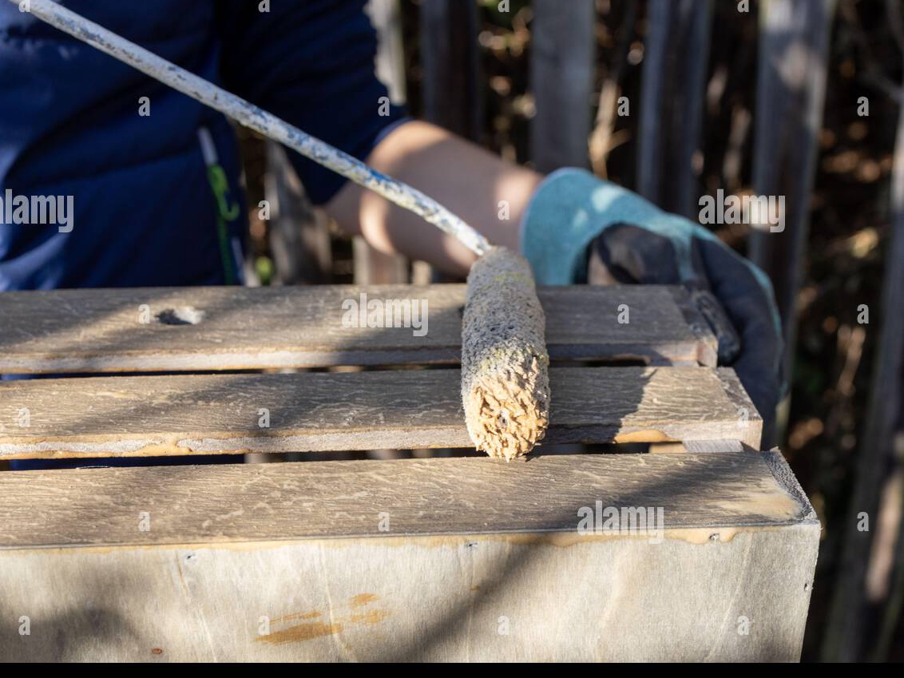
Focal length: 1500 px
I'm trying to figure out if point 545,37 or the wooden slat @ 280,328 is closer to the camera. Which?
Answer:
The wooden slat @ 280,328
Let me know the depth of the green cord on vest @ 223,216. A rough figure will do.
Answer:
72 centimeters
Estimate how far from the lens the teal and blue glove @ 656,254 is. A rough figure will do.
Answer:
64 centimeters
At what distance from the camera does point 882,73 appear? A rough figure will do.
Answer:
105 centimeters
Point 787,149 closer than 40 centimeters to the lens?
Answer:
No
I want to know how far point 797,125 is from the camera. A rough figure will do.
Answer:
86 centimeters
